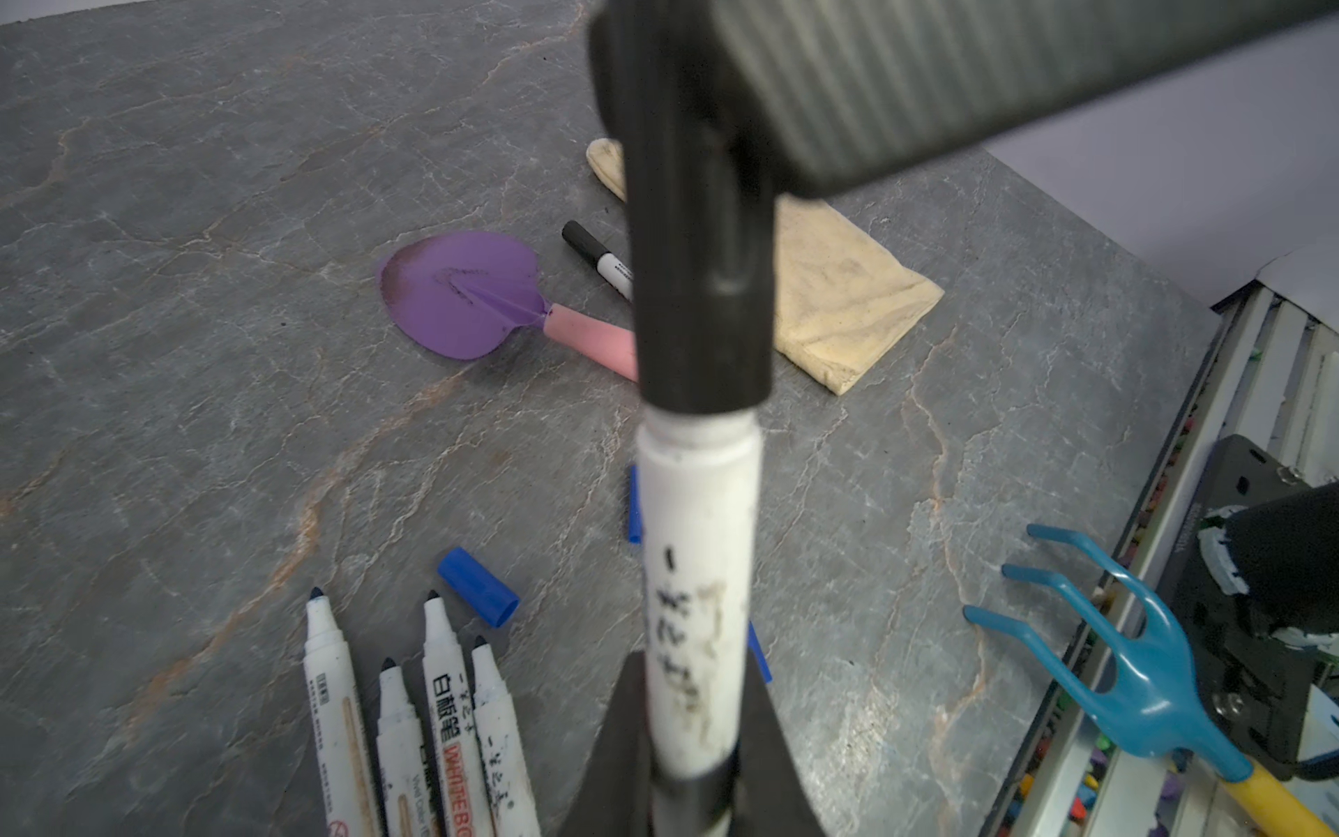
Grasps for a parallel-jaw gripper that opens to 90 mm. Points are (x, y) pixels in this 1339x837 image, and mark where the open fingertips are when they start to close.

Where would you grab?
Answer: [[439, 545], [531, 621]]

